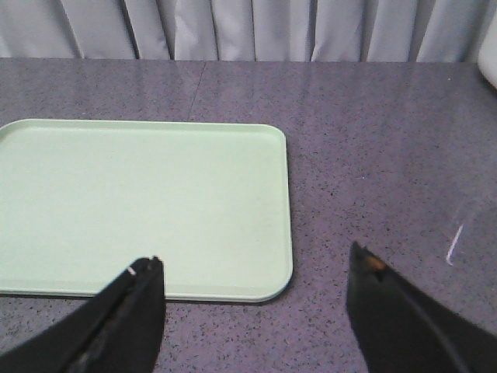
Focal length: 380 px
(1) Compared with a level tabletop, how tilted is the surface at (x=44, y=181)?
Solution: Approximately 1 degree
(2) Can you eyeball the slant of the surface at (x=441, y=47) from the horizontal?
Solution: Approximately 87 degrees
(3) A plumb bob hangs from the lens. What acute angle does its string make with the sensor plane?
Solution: Approximately 41 degrees
